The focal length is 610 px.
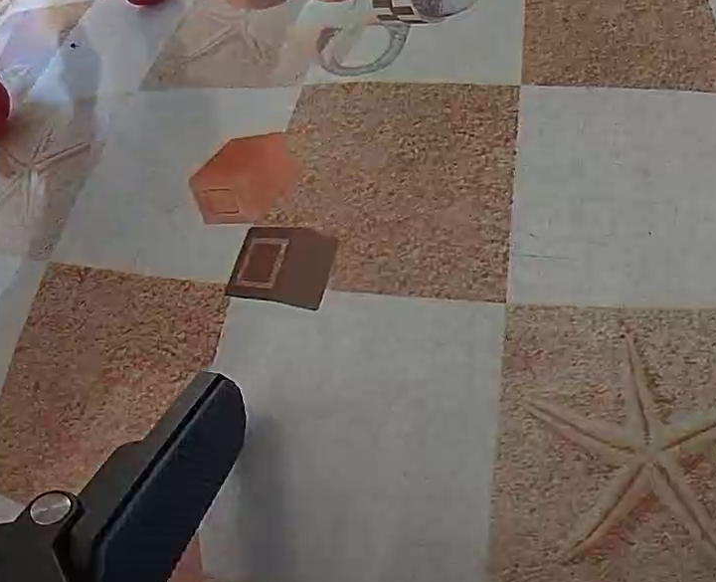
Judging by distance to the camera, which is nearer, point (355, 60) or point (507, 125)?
point (507, 125)

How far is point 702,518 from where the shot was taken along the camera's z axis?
0.311ft

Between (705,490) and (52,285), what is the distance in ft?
0.541

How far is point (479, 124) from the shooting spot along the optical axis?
15.1 cm

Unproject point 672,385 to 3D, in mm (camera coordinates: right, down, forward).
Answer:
(60, 20, 108)

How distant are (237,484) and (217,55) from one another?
13.6cm

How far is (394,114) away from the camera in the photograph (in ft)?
0.519

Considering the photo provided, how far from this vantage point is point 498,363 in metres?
0.120

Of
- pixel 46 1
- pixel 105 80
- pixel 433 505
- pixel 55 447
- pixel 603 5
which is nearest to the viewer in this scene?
pixel 433 505

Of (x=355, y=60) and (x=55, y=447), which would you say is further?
(x=355, y=60)

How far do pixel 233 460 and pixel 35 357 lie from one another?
70 mm

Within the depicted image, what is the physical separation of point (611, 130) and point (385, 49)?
0.237 ft

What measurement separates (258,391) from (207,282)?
0.105ft

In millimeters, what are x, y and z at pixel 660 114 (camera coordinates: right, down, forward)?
(77, -45, 139)

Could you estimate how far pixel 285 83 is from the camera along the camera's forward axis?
175mm

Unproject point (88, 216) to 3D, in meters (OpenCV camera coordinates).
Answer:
(-0.080, -0.019, 0.167)

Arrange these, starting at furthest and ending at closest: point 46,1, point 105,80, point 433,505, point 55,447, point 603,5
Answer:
point 46,1, point 105,80, point 603,5, point 55,447, point 433,505

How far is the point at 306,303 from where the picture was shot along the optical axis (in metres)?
0.137

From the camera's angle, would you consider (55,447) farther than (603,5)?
No

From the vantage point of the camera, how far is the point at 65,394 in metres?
0.140

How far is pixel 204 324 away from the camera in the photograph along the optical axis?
5.54 inches

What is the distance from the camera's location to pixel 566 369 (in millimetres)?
116
